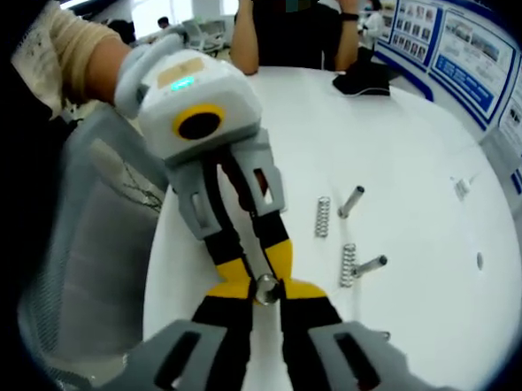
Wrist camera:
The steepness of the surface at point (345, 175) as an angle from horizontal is 0°.
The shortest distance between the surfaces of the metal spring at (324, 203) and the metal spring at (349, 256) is 25 mm.
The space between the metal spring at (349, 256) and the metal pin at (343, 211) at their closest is 37 mm.
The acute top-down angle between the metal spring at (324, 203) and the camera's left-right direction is 75°.
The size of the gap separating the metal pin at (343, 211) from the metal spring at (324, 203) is 12 mm.
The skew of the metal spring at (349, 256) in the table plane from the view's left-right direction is 76°.
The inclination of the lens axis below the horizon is 57°.
